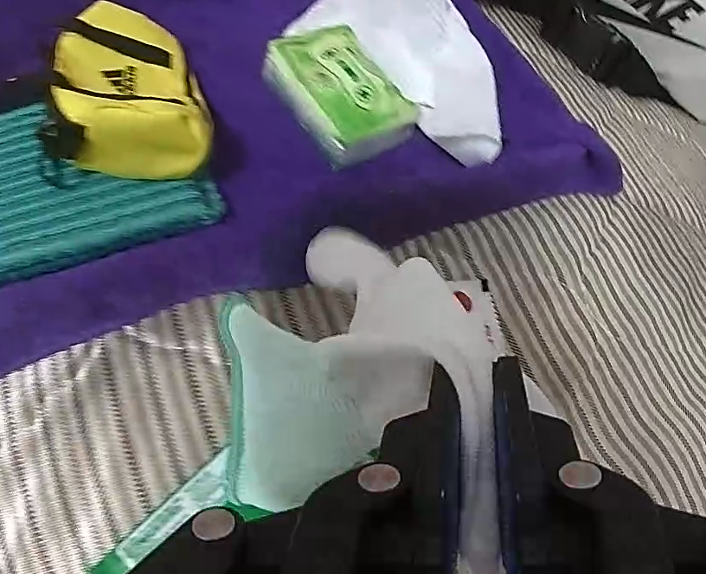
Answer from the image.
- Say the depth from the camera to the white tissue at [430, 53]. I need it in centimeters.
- About 25.9 cm from the camera.
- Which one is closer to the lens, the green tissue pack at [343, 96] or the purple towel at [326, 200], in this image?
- The purple towel, I think.
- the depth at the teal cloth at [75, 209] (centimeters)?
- 18.3 cm or so.
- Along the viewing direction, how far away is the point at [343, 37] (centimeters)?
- 26.6 cm, roughly.
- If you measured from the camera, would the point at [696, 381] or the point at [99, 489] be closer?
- The point at [99, 489] is nearer the lens.
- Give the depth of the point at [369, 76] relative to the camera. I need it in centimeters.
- 25.1 cm from the camera.
